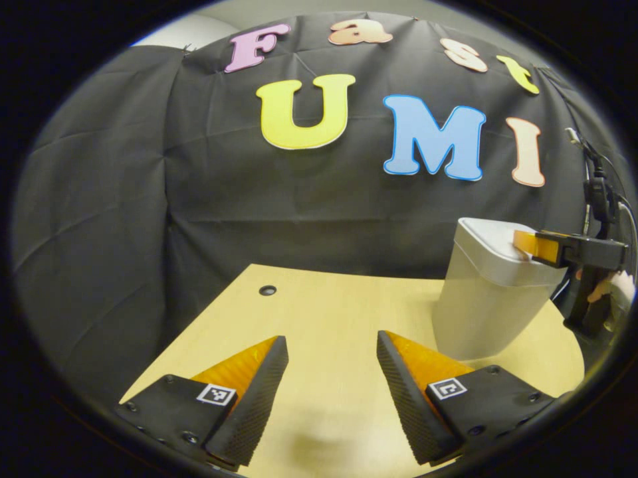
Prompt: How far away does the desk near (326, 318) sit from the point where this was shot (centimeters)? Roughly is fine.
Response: Around 56 centimeters

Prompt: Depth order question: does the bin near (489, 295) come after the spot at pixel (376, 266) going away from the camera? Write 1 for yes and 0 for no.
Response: 0

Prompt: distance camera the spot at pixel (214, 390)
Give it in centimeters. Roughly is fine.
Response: Around 6 centimeters

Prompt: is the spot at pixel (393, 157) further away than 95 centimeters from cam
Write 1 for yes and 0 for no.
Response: 0

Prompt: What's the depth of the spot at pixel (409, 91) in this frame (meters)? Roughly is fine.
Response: Around 0.52 meters

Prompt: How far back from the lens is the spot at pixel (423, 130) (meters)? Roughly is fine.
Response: Around 0.56 meters

